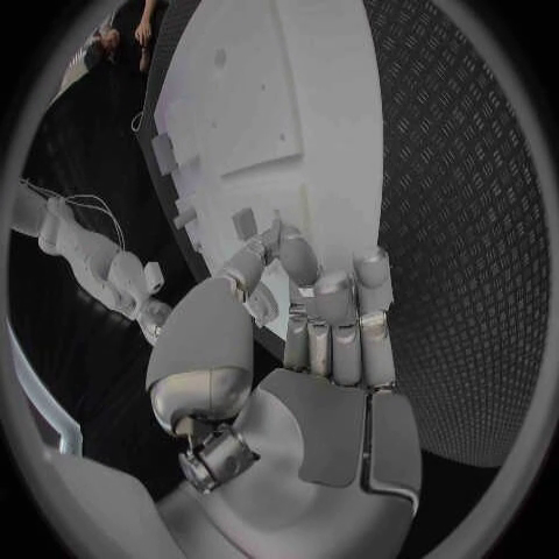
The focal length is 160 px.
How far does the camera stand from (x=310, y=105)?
73 millimetres

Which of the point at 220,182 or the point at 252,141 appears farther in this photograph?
the point at 220,182

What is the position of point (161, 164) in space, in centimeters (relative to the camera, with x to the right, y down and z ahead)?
(-20.5, -15.7, 19.3)

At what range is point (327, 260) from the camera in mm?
125

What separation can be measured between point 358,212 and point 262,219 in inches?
3.28

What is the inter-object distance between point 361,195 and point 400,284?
0.06 m

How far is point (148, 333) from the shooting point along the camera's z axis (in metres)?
0.25

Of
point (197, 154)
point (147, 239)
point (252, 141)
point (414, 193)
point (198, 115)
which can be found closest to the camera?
point (414, 193)

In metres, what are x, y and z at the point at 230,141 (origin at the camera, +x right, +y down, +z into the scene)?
(-0.046, -0.099, 0.115)

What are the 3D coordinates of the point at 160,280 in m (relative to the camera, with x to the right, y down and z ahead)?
(-0.272, 0.001, 0.289)

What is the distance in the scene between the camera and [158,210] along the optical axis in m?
0.60

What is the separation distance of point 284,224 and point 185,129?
0.548 feet

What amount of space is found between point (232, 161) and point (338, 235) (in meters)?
0.11

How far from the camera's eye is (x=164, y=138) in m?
0.18

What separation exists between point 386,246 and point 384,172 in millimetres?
40

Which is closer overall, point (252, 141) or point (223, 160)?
point (252, 141)

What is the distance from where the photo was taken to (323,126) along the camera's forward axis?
7.6 cm

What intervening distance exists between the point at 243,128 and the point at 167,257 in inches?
31.53

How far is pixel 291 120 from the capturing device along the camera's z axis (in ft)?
0.25

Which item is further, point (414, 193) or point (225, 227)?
point (225, 227)

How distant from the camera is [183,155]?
6.23 inches

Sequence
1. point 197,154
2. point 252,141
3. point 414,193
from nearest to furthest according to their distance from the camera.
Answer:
point 414,193 < point 252,141 < point 197,154

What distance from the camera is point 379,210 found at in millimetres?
82
